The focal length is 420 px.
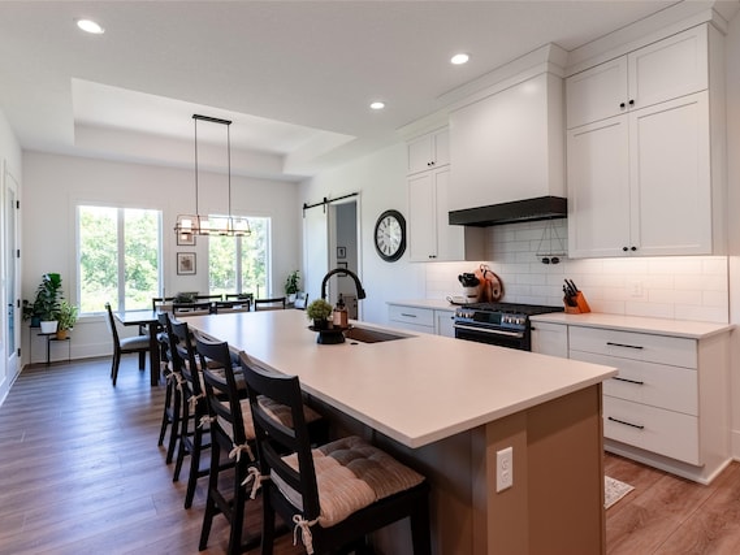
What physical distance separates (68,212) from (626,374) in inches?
267

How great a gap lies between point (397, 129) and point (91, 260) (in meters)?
4.76

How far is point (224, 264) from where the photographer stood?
23.2ft

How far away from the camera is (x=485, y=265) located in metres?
4.23

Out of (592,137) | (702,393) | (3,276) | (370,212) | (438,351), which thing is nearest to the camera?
(438,351)

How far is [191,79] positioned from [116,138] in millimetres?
2984

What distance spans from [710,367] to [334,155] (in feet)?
15.4

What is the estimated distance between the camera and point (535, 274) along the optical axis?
379cm

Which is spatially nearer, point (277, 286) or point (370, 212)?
point (370, 212)

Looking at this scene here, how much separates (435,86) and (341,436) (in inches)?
117

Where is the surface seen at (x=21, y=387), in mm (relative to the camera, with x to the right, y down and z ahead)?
(-3730, 1182, 4336)

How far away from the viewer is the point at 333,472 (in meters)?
1.39

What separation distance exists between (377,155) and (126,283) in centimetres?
420

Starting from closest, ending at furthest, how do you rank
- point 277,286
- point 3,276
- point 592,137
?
point 592,137
point 3,276
point 277,286

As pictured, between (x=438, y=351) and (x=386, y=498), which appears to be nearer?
(x=386, y=498)

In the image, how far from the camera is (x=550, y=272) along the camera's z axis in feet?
12.0

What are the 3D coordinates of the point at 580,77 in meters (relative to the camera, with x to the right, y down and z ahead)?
(1.54, -1.47, 3.14)

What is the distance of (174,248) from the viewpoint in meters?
6.55

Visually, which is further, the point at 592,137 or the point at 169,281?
the point at 169,281

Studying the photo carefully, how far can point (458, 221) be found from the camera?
3847 millimetres

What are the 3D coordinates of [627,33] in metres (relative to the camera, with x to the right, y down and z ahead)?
(1.69, -1.61, 2.83)

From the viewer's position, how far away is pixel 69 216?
18.9ft

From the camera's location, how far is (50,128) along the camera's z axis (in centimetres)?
457
